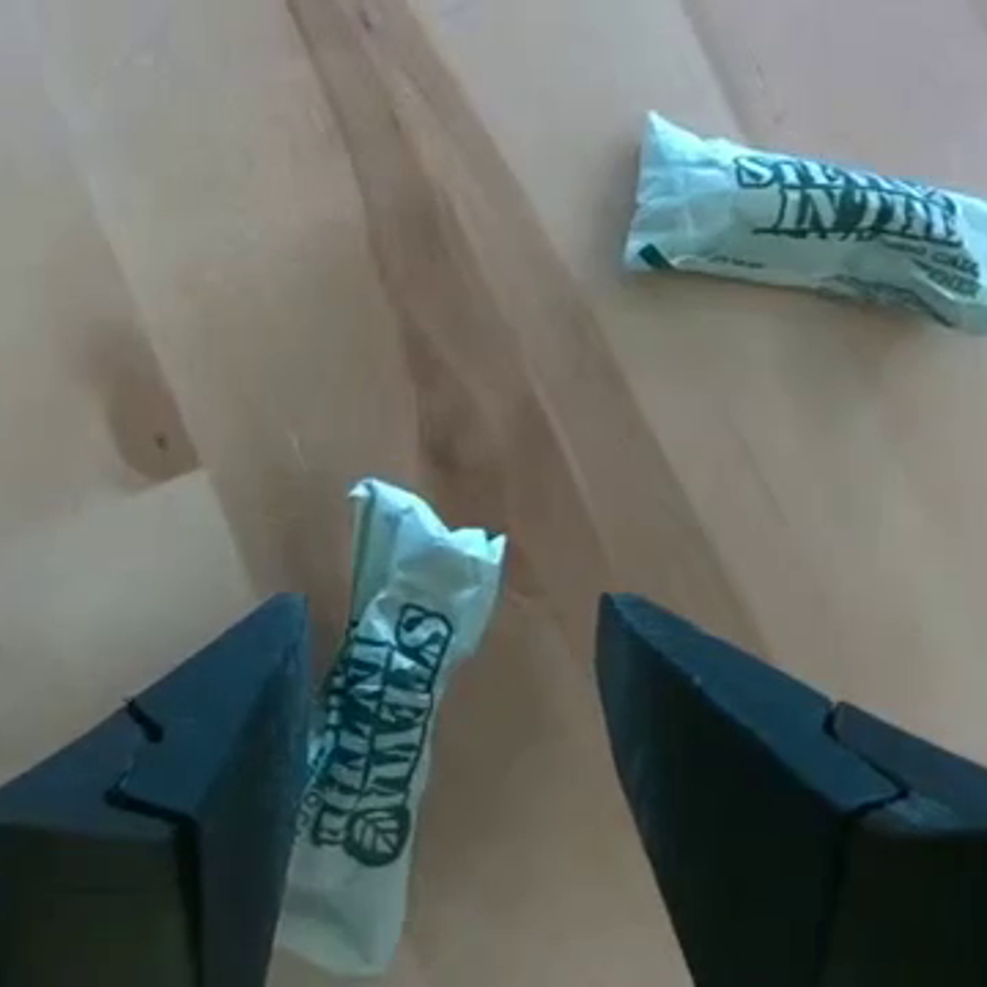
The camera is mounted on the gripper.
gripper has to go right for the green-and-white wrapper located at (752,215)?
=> Yes.
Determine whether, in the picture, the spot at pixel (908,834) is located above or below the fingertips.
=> Below.
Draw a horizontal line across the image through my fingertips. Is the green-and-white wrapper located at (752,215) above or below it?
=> Above.
